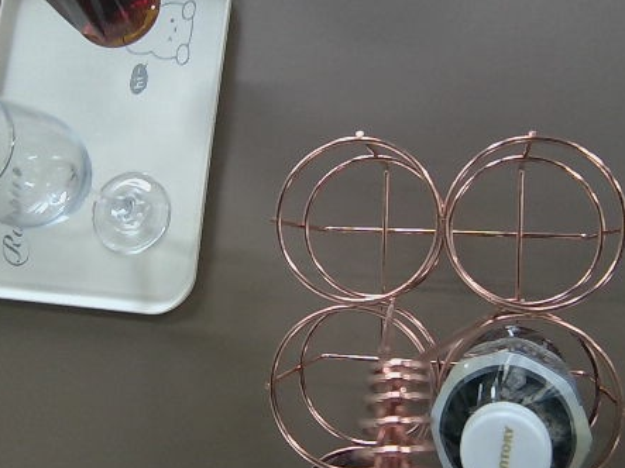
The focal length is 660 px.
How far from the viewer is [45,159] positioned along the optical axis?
1.324 feet

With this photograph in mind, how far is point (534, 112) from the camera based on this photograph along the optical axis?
0.506 m

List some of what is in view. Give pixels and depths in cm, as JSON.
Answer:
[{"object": "plate", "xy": [146, 117], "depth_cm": 57.7}, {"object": "basket", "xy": [526, 229], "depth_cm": 49.4}]

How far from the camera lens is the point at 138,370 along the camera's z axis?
0.541m

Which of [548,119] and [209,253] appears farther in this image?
[209,253]

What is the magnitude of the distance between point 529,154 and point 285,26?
23.2cm

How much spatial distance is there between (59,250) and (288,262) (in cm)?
20.5

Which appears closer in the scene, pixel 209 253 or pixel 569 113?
pixel 569 113

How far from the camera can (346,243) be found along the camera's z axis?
522mm

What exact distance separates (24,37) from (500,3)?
0.428 metres

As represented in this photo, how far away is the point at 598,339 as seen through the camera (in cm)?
46.9

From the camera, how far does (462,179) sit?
0.506m

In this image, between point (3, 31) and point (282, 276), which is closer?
point (282, 276)

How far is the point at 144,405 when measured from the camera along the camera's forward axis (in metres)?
0.536

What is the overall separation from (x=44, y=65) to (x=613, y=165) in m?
0.496

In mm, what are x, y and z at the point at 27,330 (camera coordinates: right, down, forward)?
(-244, 83, 569)

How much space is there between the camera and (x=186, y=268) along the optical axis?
0.544m

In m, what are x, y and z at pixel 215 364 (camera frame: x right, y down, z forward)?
(-0.078, 0.105, 0.529)
